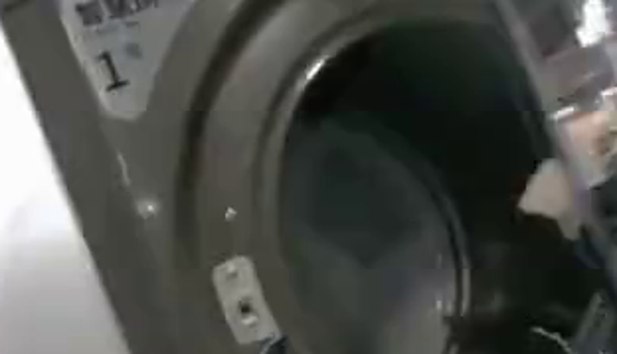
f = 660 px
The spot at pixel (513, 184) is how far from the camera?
25.8 in.
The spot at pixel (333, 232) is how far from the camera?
24.4 in.
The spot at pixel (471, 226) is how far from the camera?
26.0 in.
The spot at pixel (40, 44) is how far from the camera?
22.4 in.
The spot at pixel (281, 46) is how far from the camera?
23.5 in.
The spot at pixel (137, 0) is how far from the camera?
23.0 in.
